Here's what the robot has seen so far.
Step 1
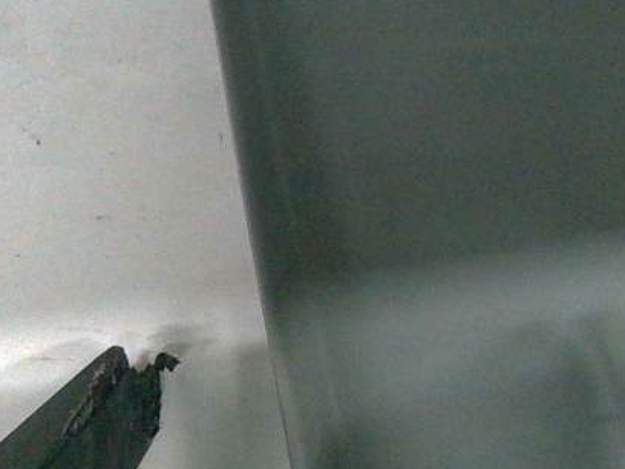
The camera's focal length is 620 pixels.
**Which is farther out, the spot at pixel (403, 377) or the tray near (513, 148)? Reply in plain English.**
It would be the tray near (513, 148).

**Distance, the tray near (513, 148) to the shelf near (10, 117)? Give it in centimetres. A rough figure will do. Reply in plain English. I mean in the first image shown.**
11 cm

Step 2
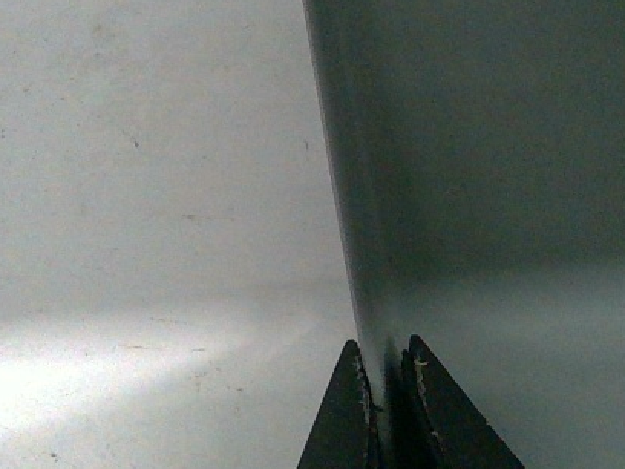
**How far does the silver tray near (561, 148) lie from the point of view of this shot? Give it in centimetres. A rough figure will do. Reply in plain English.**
About 13 cm from the camera.

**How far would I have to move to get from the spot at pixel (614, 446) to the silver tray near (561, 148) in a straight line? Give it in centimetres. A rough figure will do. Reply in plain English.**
Around 6 cm.

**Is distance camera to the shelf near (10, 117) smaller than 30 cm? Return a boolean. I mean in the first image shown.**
true

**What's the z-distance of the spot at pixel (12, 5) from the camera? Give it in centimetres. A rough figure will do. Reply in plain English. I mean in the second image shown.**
Looks like 16 cm.

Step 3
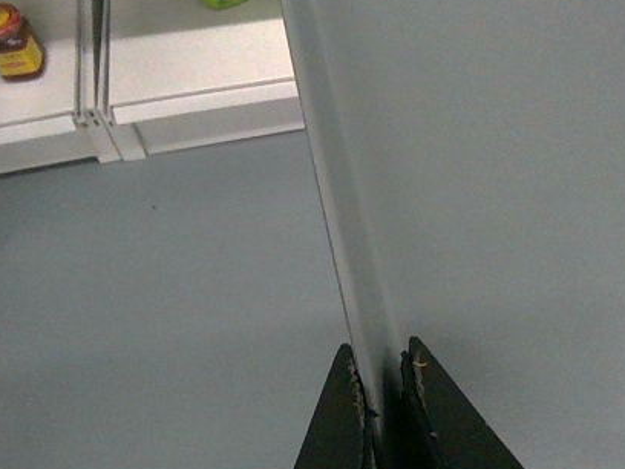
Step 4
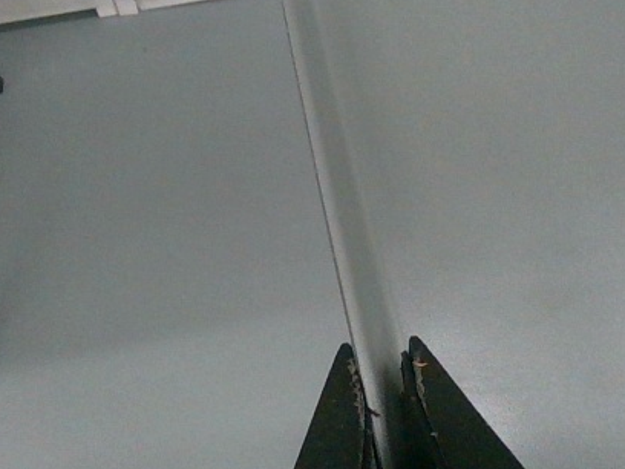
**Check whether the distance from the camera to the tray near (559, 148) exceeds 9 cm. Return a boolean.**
true

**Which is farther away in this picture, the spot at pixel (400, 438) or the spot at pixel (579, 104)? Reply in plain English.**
the spot at pixel (579, 104)

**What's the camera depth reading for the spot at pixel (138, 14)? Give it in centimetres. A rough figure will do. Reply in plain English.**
About 134 cm from the camera.

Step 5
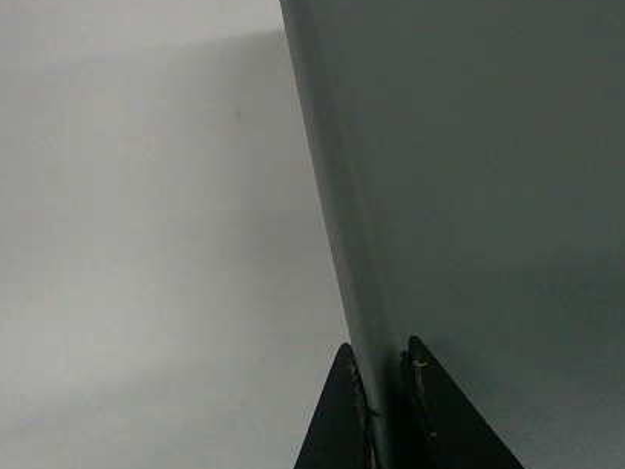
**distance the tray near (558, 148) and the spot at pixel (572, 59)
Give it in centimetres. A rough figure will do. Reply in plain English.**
Somewhere around 3 cm.

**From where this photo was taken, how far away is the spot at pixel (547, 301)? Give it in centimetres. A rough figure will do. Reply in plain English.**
I'd say 11 cm.

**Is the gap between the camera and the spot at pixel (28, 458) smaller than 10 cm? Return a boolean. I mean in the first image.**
true

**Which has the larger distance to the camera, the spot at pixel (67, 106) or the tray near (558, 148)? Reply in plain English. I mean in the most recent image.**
The spot at pixel (67, 106) lies farther out.

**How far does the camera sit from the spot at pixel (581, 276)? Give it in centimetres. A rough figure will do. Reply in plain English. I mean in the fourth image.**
Maybe 11 cm.

